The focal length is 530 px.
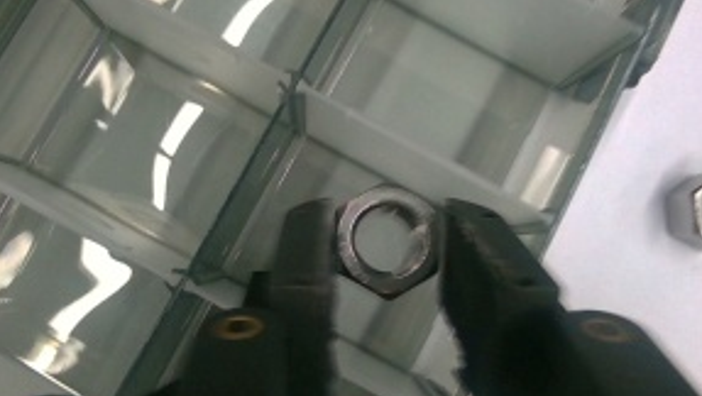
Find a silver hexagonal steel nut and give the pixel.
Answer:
(385, 240)

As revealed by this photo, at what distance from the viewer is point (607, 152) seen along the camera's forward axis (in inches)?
6.40

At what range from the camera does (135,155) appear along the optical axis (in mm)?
150

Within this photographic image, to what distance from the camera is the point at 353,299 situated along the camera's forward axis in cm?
15.1

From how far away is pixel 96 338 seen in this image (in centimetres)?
14.5

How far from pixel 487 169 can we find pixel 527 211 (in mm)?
44

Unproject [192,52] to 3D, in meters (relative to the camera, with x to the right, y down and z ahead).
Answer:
(-0.040, -0.036, 0.132)

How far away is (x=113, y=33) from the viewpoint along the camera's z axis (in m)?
0.15

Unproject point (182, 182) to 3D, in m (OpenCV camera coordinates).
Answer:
(-0.048, -0.005, 0.151)

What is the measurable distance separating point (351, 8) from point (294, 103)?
0.108ft

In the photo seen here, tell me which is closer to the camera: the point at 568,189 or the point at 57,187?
the point at 568,189

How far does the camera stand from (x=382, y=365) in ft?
0.47

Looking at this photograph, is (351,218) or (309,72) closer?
(351,218)

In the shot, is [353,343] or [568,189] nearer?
[568,189]

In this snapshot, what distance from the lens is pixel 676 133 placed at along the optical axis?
165mm

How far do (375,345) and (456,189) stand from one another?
5.3 centimetres

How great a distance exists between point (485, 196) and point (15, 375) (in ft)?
0.44

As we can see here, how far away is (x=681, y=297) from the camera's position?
0.16m
